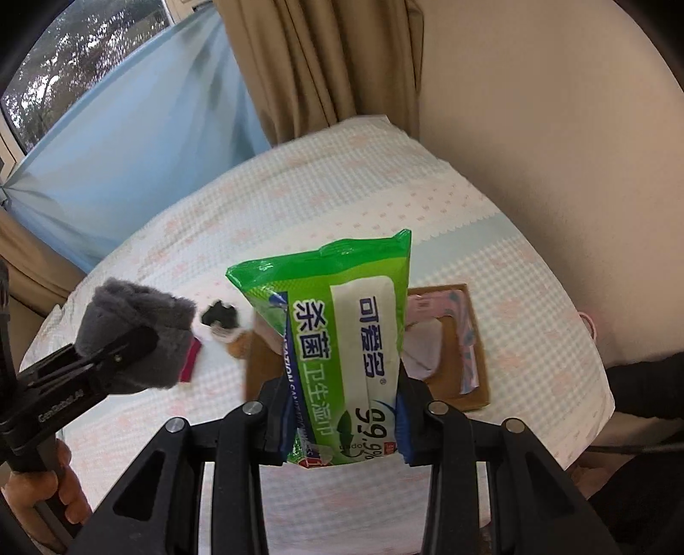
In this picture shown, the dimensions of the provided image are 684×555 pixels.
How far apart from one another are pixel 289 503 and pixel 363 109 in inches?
42.18

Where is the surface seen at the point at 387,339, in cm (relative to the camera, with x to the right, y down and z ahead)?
(1.5, 1.6, 8.6)

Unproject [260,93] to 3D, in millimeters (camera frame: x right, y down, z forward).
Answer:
(-251, -607, 610)

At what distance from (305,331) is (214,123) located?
98.3 cm

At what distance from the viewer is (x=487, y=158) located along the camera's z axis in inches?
22.24

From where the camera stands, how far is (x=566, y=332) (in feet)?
1.07

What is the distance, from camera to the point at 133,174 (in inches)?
26.78

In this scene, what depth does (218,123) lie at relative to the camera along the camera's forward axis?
0.72 m

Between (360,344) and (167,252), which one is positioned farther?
(167,252)

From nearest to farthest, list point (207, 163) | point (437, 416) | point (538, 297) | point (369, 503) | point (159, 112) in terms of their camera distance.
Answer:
point (437, 416), point (369, 503), point (538, 297), point (159, 112), point (207, 163)

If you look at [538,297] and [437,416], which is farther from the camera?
[538,297]

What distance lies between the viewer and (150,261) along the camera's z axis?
23.09 inches

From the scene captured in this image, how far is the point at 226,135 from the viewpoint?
0.78 metres

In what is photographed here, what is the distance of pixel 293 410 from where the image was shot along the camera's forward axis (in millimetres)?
86

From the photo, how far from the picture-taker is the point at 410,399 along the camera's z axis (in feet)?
0.28

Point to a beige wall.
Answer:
[555, 150]

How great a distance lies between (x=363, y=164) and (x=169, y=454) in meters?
0.66

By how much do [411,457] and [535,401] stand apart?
1.227ft
